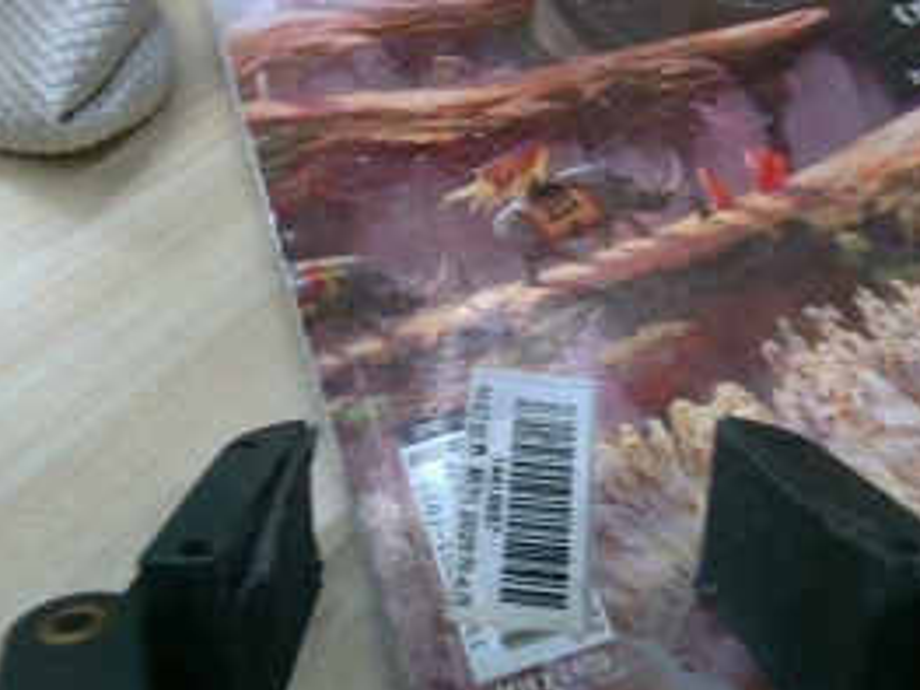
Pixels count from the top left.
To drag the magazine across to the white quilted cloth at (12, 75), does it go up or down in the image?
up
To bring the white quilted cloth at (12, 75) to the white barcode sticker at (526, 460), is the motion to the right or to the left in the image?
right
Is the width of the white barcode sticker larger than 0.03 m? (yes/no)
no
From the magazine at (655, 218), in which camera directions and by how much does the white barcode sticker at (526, 460) lie? Left/right, up/down, forward/back please. Measure in m. A rough figure will do. Use signs: + is right and down and forward.
(-0.03, 0.04, -0.02)
